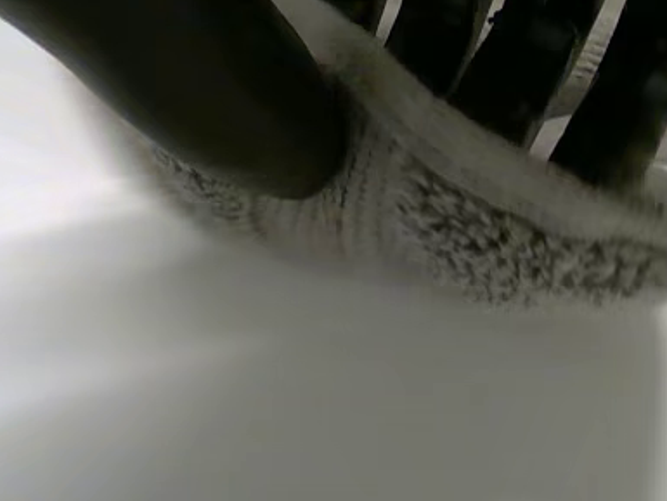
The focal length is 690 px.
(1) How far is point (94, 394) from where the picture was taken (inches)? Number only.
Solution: 7.7
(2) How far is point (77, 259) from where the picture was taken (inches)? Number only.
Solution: 8.7
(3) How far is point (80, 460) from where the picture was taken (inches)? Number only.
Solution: 7.2
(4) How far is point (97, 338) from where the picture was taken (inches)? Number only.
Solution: 8.1
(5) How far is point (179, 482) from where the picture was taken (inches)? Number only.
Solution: 7.3
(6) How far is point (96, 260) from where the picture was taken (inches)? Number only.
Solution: 8.7
